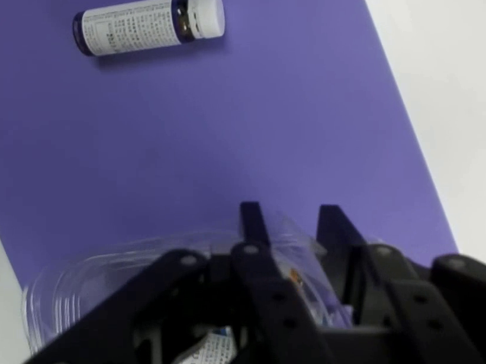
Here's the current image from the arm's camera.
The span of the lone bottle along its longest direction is 8cm.
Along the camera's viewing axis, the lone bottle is 22cm out.
